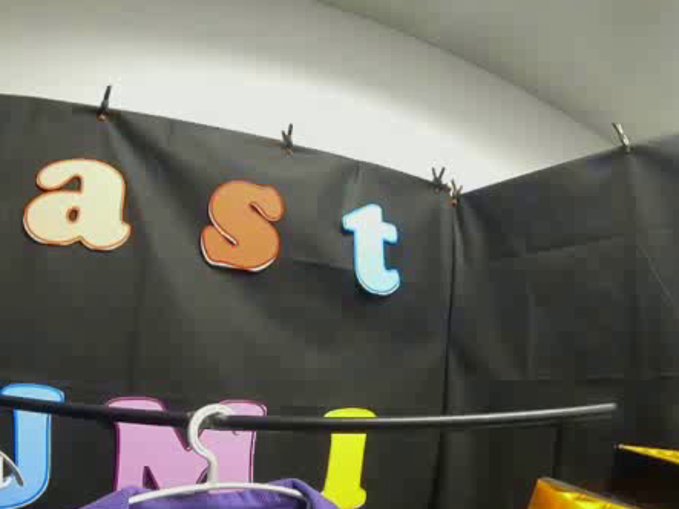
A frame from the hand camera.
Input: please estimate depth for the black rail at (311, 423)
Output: approximately 44.5 cm
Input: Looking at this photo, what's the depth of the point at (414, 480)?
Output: approximately 119.0 cm
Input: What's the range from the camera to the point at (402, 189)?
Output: approximately 148.8 cm
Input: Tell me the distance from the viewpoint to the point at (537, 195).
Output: approximately 121.3 cm
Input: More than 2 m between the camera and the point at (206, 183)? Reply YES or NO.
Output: NO
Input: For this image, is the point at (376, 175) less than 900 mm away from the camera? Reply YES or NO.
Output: NO
